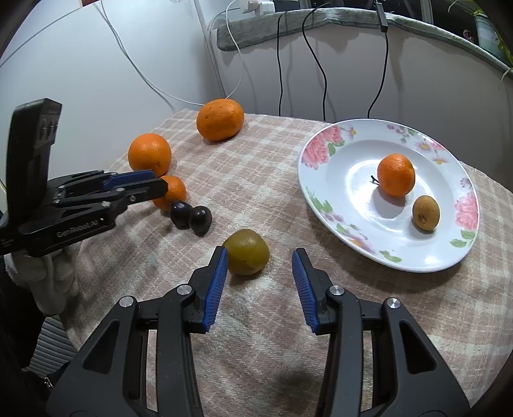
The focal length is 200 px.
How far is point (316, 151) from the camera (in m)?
0.171
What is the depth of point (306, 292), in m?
0.082
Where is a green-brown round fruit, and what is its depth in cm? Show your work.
Position in the image: (248, 251)
Edges: (241, 229), (252, 274)
Apparent size = √((252 - 241)² + (274 - 229)²) = 46 px
Real size ≈ 3.1 cm
Distance = focal length · real size / apparent size = 200 · 3.1 / 46 = 13.5 cm
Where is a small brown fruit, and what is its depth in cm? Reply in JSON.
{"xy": [426, 210], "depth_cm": 10.8}
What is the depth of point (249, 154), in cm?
23.7
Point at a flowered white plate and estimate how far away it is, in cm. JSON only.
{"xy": [339, 159], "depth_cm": 17.7}
